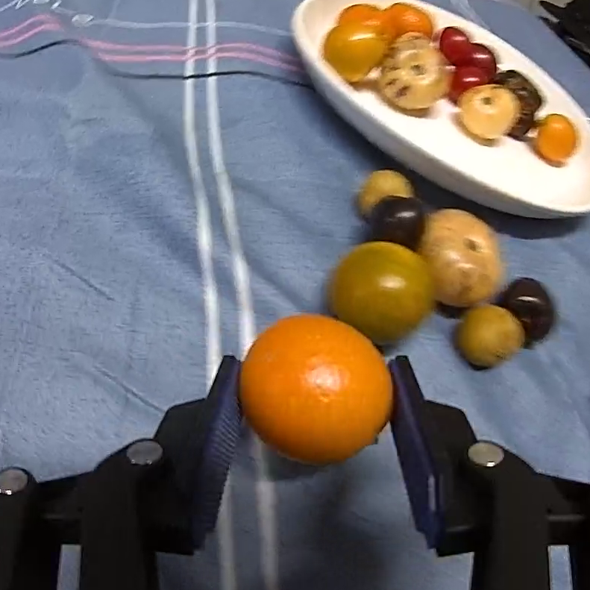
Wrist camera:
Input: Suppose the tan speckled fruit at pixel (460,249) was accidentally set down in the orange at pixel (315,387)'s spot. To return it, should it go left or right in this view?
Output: right
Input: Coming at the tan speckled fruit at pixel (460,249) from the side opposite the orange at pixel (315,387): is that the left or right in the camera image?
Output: right
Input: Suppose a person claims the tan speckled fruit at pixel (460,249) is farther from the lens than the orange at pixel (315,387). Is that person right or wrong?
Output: right
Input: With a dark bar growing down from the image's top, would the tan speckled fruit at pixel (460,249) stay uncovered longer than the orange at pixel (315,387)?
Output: no
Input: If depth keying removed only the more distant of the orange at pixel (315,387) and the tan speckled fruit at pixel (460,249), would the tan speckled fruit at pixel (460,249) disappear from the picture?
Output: yes
